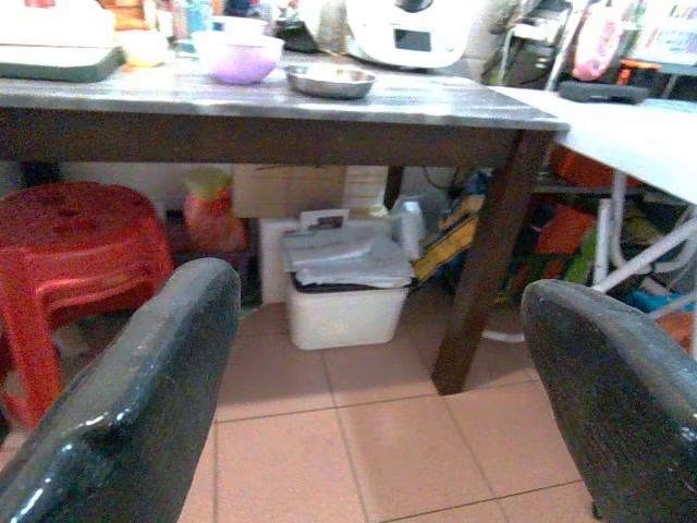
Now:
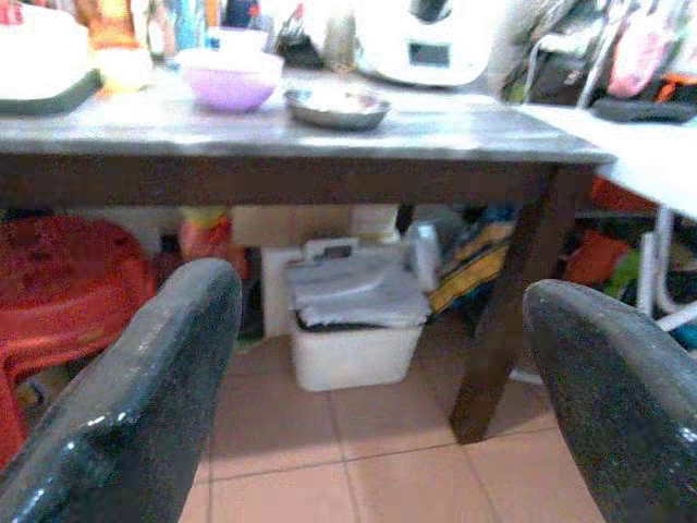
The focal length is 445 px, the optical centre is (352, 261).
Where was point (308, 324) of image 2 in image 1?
[304, 283]
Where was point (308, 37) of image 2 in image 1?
[303, 23]
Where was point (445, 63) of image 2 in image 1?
[427, 48]
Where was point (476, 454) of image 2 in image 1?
[455, 404]
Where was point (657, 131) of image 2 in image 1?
[612, 108]
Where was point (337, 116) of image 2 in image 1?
[330, 85]
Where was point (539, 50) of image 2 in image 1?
[512, 37]
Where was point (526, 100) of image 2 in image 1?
[501, 83]
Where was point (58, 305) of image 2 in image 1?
[86, 252]
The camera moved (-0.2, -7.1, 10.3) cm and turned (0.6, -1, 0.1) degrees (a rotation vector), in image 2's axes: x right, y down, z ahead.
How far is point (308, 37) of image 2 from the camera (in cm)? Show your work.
In image 1: (303, 23)
Lens distortion: small
Without the rotation = (303, 23) rotated by (-0.6, 1, -0.1) degrees = (311, 29)
Shift in y = 29 - 37 = -8 px, too small to triangulate
Estimated depth ≈ 99.4 cm
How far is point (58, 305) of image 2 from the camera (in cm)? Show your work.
In image 1: (86, 252)
Lens distortion: small
Without the rotation = (86, 252) rotated by (-0.6, 1, -0.1) degrees = (96, 257)
Shift in y = 257 - 305 = -48 px
Pixels from centre = 257 - 261 = -4 px
Depth = (focal length · move down - pixels from centre · move ahead) / shift = (445 · (-7.1) - (-4) · 10.3) / (-48) = (-3159.5 - (-41.2)) / (-48) = -3118.3 / (-48) = 65.0 cm
